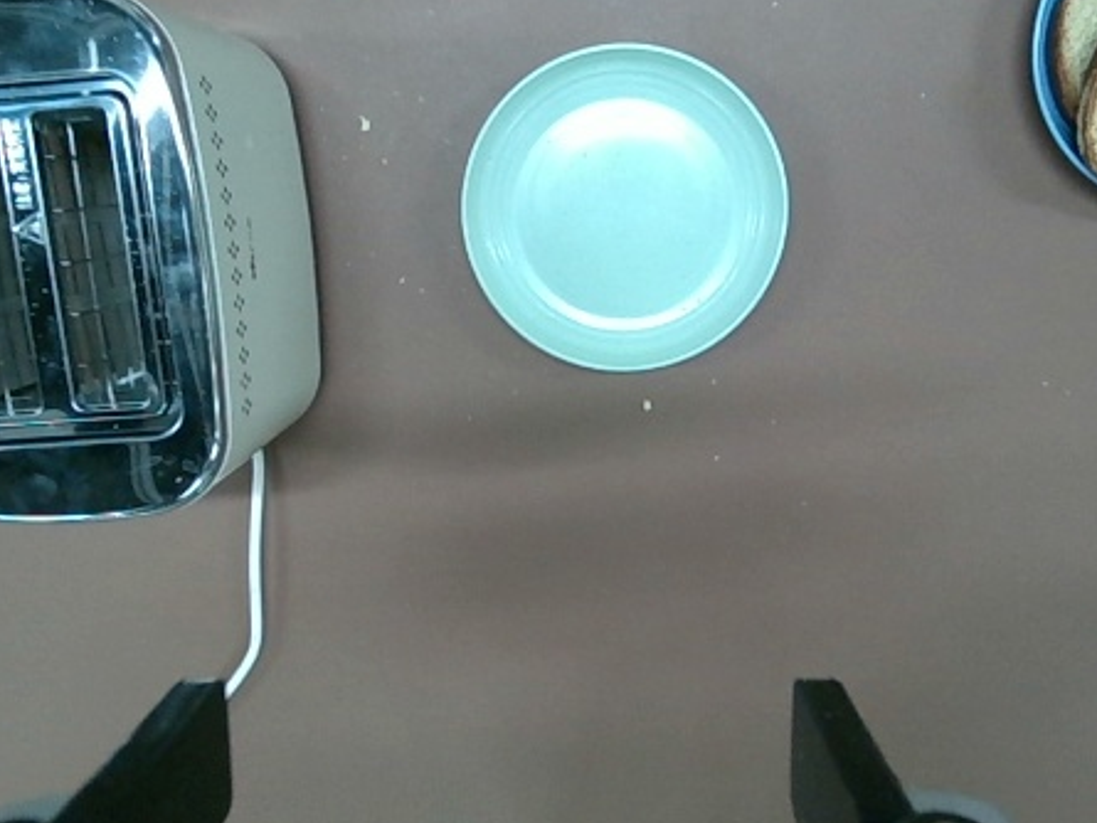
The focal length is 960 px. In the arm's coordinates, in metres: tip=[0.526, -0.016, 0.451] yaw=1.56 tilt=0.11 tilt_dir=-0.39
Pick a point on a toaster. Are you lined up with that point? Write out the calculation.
Toaster: pixel (82, 168)
Going straight down, the gripper lands at: (588, 299)
Error right in the image ≈ -0.236 m
Error up in the image ≈ 0.091 m
Image right, in the arm's axes = (cos(yaw), sin(yaw)) = (cos(1.56), sin(1.56)) = (0.011, 1.000)
Image up, in the arm's axes = (-sin(yaw), cos(yaw)) = (-1.000, 0.011)
Move = error right × image right + error up × image up = -0.236 × (0.011, 1.000) + 0.091 × (-1.000, 0.011) = (-0.094, -0.235) m
Goal = tip + move = (0.526, -0.016) + (-0.094, -0.235) = (0.432, -0.251) m
Distance to move = √((-0.094)² + (-0.235)²) = 0.253 m
Lined up (within 0.02 m)? 0.253 ≥ 0.02, so no
